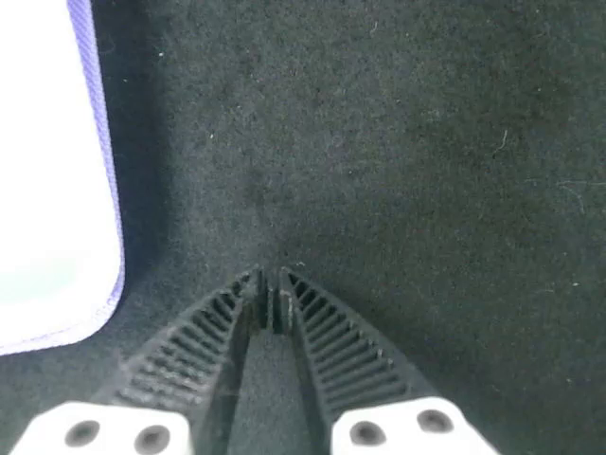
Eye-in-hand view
1. How far into the scene is the surface at (x=65, y=144), counting from the camera in millimetres? Return JSON.
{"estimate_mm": 147}
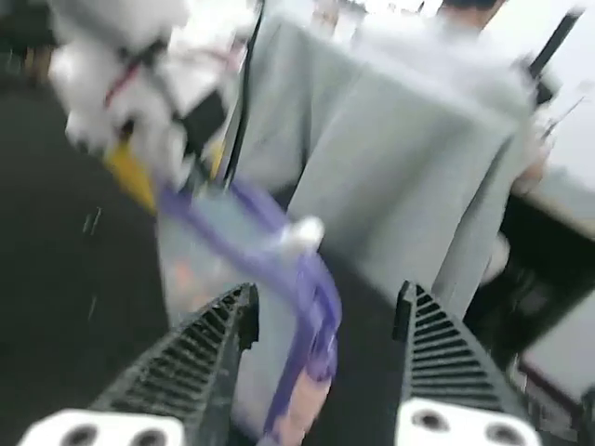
2. How far into the scene is the surface at (x=217, y=35), counting from the camera in millimetres? Return JSON.
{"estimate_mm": 177}
